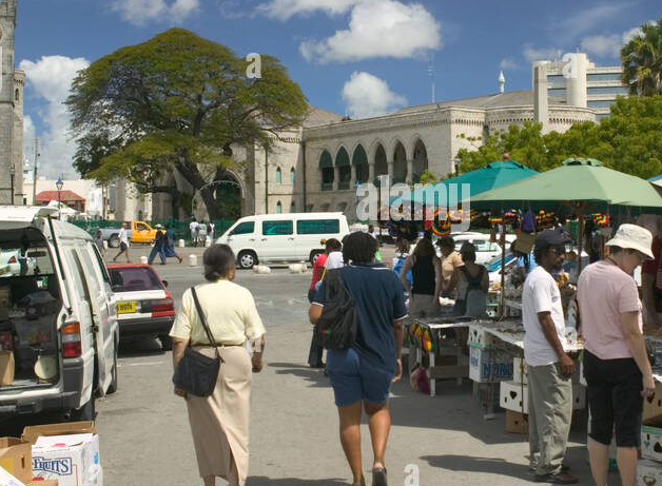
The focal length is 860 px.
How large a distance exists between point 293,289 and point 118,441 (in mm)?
18990

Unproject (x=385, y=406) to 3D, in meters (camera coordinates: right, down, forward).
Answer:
(0.39, 1.15, 6.04)

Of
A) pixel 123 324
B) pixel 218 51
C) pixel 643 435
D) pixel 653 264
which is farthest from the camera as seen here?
pixel 218 51

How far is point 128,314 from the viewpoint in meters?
13.6

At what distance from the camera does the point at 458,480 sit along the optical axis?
6.50 m

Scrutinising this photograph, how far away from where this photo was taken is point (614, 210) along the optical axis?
15.9 meters

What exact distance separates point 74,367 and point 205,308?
96.2 inches

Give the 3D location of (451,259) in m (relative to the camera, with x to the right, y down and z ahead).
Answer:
(1.66, 0.23, 11.70)

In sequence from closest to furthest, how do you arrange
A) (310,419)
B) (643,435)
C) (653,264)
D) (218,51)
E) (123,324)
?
(643,435) < (310,419) < (653,264) < (123,324) < (218,51)

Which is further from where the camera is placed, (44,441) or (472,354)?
(472,354)

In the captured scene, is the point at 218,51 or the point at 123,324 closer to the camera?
the point at 123,324

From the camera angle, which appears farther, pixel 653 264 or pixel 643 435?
pixel 653 264

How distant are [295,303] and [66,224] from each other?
46.9 ft

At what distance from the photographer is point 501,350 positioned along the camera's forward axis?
8.69 metres

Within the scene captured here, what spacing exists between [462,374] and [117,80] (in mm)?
57222

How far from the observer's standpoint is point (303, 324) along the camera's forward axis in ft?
59.4

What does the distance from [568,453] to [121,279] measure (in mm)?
8937

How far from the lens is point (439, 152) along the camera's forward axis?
70744 millimetres

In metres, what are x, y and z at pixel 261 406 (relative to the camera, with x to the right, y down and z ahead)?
(-0.75, 1.81, 9.65)

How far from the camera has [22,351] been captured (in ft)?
26.1

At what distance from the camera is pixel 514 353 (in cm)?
834

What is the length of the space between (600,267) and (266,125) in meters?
64.1

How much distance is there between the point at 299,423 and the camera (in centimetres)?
871
